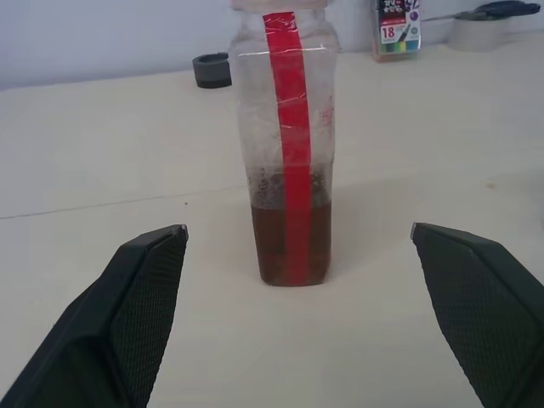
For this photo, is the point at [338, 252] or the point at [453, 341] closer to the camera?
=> The point at [453, 341]
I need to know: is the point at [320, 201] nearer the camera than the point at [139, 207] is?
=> Yes
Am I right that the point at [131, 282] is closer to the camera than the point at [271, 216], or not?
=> Yes
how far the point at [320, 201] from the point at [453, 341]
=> 9.5 cm
